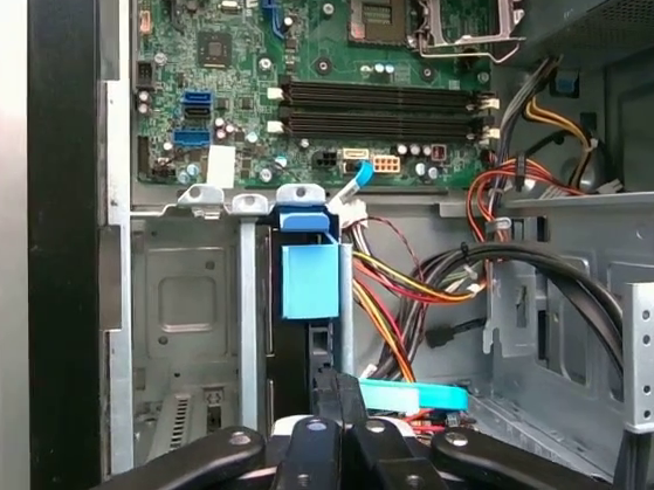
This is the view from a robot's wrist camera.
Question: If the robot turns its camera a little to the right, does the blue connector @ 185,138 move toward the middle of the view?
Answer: No.

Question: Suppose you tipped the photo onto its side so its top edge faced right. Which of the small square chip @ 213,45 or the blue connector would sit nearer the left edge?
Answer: The blue connector.

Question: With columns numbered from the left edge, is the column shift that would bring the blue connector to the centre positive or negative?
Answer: Positive.

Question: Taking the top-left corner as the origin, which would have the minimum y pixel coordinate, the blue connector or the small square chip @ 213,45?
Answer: The small square chip.

